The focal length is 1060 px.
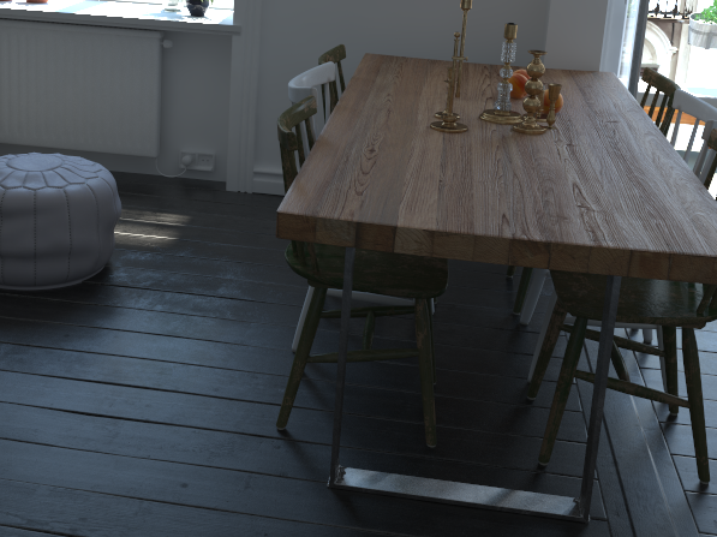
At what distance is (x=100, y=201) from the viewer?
3630 mm

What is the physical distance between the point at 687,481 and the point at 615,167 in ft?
2.68

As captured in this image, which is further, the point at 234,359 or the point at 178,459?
the point at 234,359

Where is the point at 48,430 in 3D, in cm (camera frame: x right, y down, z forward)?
(-81, 42, 278)

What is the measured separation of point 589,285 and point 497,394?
1.72 feet

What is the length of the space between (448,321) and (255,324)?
659 millimetres

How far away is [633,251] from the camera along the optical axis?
2.27 metres

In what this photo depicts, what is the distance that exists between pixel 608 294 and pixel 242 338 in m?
1.33

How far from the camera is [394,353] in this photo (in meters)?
2.81

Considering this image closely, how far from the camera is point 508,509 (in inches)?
103

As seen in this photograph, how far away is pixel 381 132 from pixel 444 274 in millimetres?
515

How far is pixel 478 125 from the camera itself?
129 inches

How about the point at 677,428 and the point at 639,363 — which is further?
the point at 639,363

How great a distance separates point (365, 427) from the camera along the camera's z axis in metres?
2.94

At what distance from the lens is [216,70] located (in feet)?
15.7

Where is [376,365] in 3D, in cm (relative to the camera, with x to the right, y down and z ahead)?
(5, 29, 329)

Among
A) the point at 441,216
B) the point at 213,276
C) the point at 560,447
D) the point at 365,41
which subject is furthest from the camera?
the point at 365,41

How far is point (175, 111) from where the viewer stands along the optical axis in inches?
192

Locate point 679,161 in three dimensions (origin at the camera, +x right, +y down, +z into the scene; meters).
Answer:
(0.89, -0.30, 2.98)

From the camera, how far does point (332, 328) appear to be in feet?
11.5

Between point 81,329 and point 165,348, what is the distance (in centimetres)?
30

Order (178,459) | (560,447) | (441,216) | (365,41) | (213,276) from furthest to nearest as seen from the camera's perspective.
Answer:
1. (365,41)
2. (213,276)
3. (560,447)
4. (178,459)
5. (441,216)

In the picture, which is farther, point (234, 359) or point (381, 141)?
point (234, 359)
